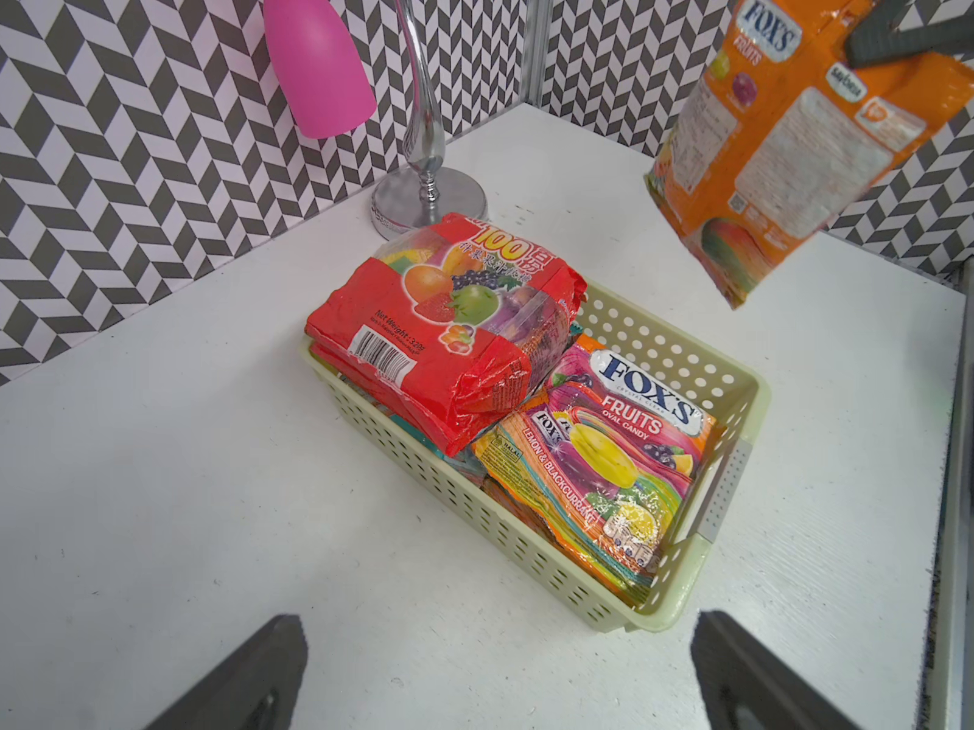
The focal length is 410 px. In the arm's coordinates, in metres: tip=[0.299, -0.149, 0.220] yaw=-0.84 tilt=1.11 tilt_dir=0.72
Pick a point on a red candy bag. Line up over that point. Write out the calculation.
Red candy bag: pixel (442, 328)
Where the gripper would land: (466, 679)
Error right in the picture ≈ -0.019 m
Error up in the picture ≈ 0.181 m
Picture right, in the arm's axes = (cos(yaw), sin(yaw)) = (cos(-0.84), sin(-0.84)) = (0.667, -0.745)
Picture up, in the arm's axes = (-sin(yaw), cos(yaw)) = (0.745, 0.667)
Move = error right * picture right + error up * picture up = -0.019 * (0.667, -0.745) + 0.181 * (0.745, 0.667) = (0.122, 0.135) m
Goal = tip + move = (0.299, -0.149) + (0.122, 0.135) = (0.421, -0.014) m
Length of the move = sqrt(0.122^2 + 0.135^2) = 0.182 m
Lined up before the move (within 0.02 m)? 0.182 >= 0.02, so no
